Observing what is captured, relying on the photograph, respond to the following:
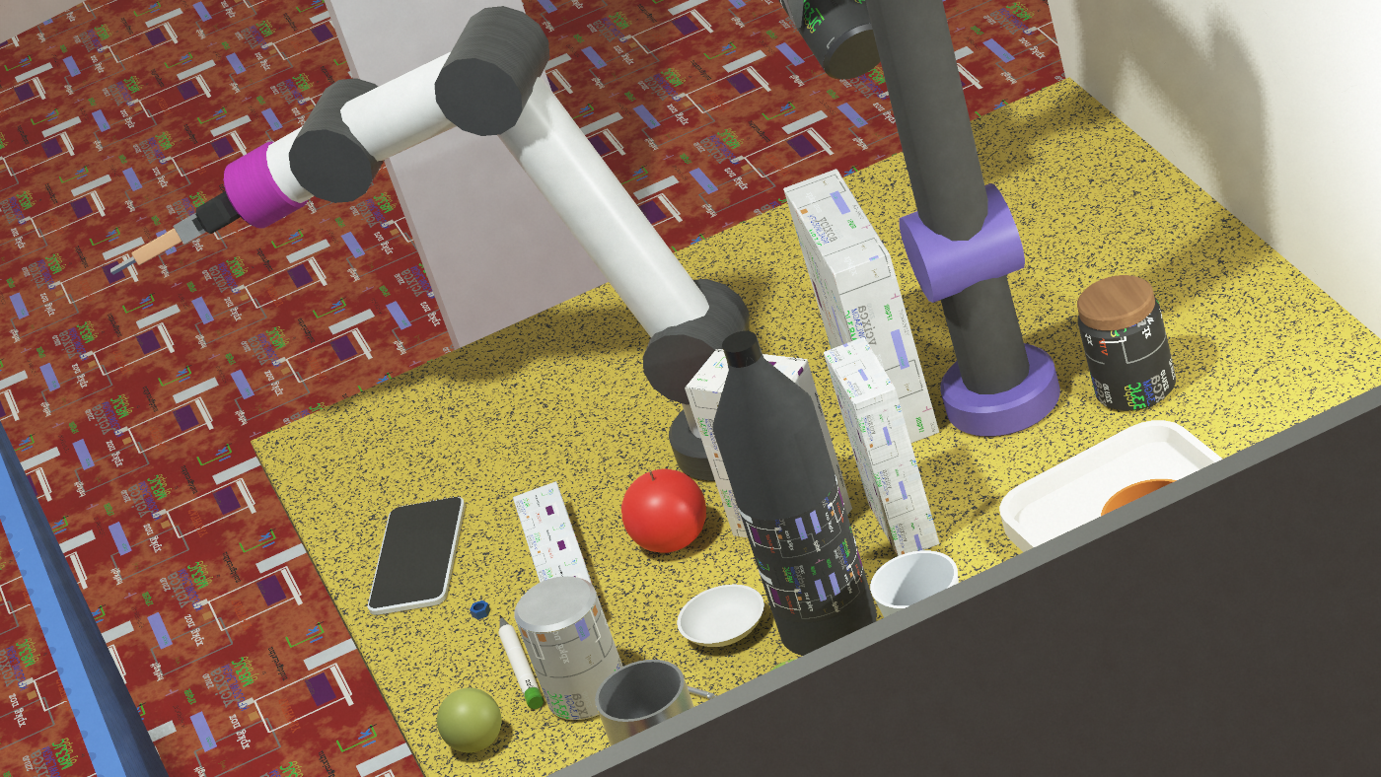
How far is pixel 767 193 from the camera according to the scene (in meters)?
4.816

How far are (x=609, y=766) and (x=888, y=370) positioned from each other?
97.7 centimetres

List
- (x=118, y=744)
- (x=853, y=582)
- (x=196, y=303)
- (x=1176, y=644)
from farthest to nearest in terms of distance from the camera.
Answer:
1. (x=196, y=303)
2. (x=853, y=582)
3. (x=118, y=744)
4. (x=1176, y=644)

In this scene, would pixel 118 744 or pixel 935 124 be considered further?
pixel 935 124

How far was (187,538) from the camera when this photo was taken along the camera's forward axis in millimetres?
4490

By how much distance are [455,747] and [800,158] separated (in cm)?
210.2

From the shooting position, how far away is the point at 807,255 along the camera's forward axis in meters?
3.167

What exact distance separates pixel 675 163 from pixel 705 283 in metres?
1.842

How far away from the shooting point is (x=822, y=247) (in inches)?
120.23

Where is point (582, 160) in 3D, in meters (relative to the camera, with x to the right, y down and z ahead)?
(-0.098, -0.207, 3.015)

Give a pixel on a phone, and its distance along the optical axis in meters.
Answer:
(416, 556), 3.178 meters

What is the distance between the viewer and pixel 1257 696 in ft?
7.694

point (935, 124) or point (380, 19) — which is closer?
point (935, 124)

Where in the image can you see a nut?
(479,609)

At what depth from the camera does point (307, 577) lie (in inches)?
170.96

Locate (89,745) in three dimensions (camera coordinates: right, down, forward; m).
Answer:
(-0.459, 0.273, 2.546)

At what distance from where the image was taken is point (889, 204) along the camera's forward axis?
348.1 cm

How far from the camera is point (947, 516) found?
302.3cm

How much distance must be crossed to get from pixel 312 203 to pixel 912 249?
2270 mm
